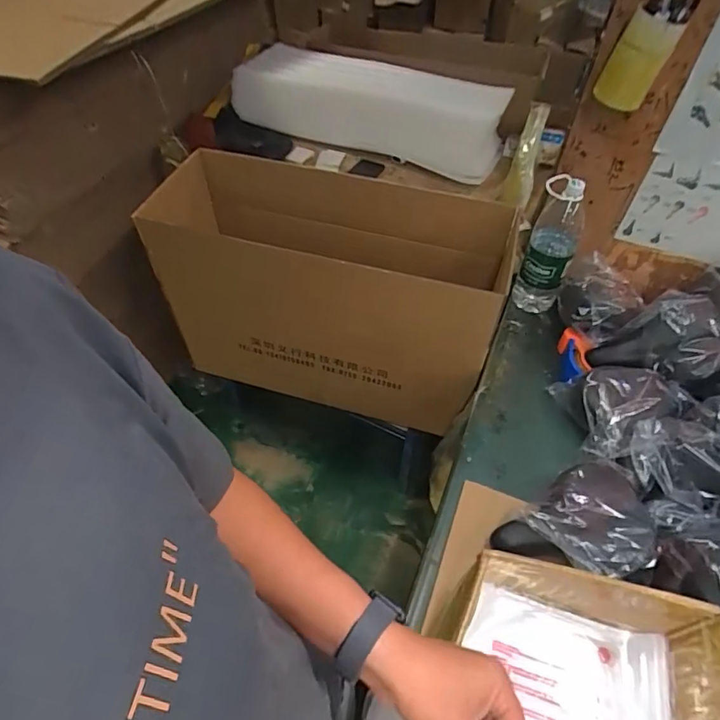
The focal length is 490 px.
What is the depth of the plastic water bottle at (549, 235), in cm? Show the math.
Edges: (573, 177), (530, 313)
Physical size ≈ 31.9 cm
Apparent size = √((573 − 530)² + (313 − 177)²) = 143 px
Distance from the camera = focal length × physical size / apparent size = 490 × 31.9 / 143 = 109.3 cm
